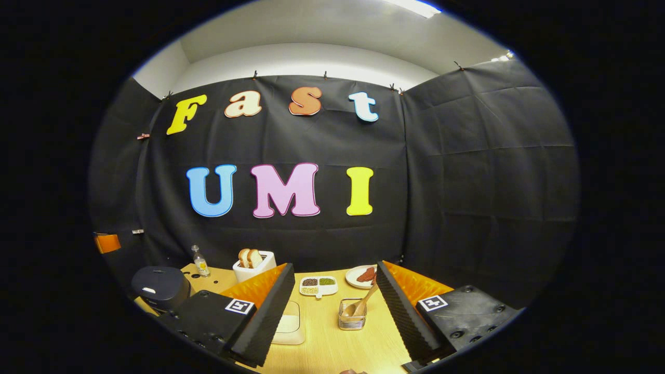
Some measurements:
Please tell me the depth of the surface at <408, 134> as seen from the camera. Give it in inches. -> 44.4 in
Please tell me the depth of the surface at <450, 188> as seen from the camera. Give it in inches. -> 31.2 in
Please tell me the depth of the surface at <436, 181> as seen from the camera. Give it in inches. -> 34.8 in
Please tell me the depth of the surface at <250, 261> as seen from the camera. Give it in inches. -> 19.9 in
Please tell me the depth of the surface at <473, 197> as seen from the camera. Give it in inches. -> 25.7 in
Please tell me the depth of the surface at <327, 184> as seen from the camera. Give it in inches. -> 35.7 in
